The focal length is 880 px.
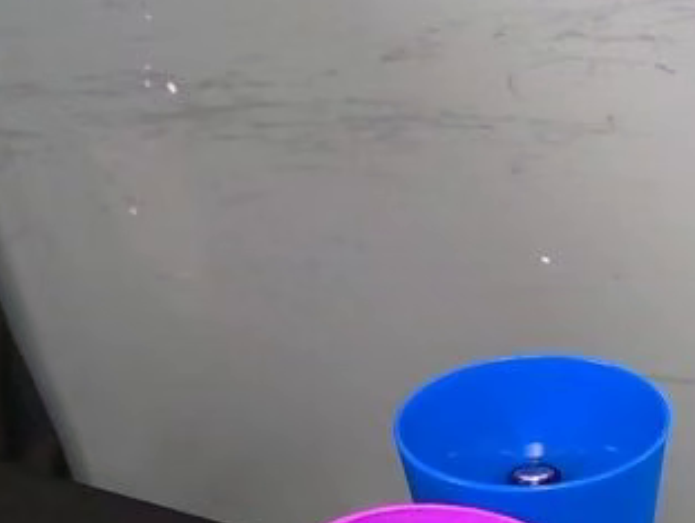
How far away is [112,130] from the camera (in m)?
0.83

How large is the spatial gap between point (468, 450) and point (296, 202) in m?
0.54

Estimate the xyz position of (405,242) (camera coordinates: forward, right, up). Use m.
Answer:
(0.708, 0.047, 0.014)

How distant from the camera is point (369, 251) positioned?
731 millimetres

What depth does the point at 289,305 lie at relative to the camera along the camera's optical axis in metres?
0.80

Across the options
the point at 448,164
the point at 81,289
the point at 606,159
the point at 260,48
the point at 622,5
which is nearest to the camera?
the point at 622,5

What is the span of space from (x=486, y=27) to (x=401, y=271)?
209mm

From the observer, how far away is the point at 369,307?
0.75 meters

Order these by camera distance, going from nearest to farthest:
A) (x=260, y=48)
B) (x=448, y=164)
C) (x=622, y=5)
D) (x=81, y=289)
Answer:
(x=622, y=5) → (x=448, y=164) → (x=260, y=48) → (x=81, y=289)

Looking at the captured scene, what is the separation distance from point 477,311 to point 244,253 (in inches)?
8.96

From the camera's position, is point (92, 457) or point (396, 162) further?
point (92, 457)

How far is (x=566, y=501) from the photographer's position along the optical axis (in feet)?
0.59

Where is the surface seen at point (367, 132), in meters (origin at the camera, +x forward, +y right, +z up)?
(0.687, 0.016, 0.098)

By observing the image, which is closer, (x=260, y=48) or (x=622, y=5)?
(x=622, y=5)

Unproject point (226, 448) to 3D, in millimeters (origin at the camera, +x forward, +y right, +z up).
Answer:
(929, -128, -199)

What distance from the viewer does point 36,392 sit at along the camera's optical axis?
38.54 inches

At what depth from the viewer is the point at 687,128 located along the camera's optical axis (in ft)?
1.85

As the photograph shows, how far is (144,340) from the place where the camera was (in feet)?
3.04

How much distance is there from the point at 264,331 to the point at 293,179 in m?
0.16

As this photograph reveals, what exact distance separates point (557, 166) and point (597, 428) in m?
0.42

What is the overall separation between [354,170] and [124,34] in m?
0.24

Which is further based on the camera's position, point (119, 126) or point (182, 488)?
point (182, 488)

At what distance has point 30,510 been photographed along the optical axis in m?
0.52
